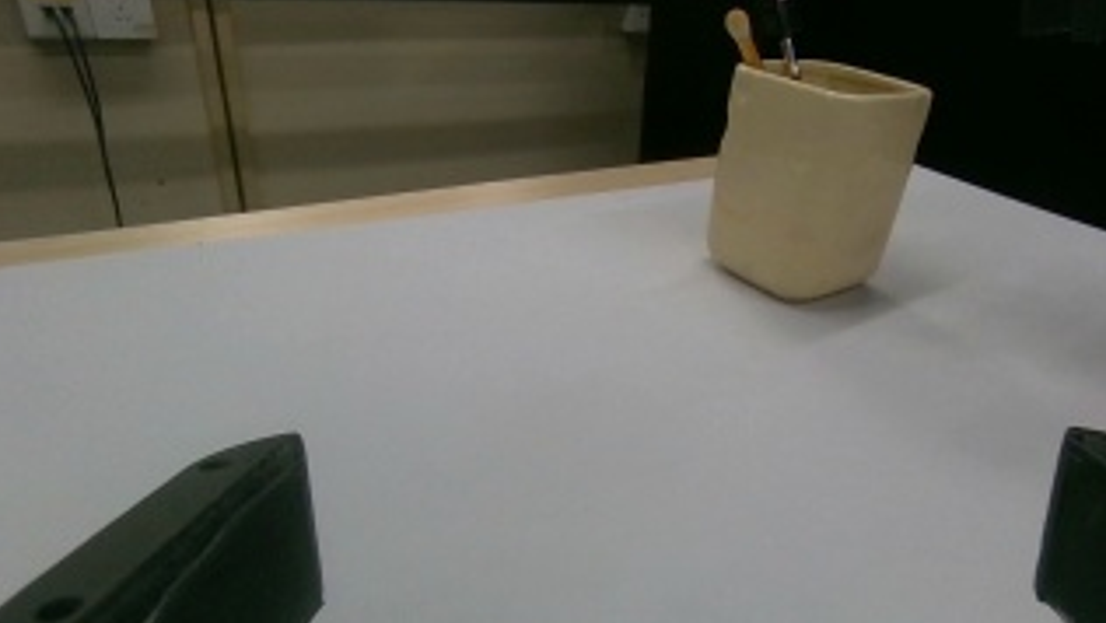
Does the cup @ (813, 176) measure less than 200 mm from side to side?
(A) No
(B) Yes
(B) Yes
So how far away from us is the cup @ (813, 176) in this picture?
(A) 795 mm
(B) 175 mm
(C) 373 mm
(C) 373 mm
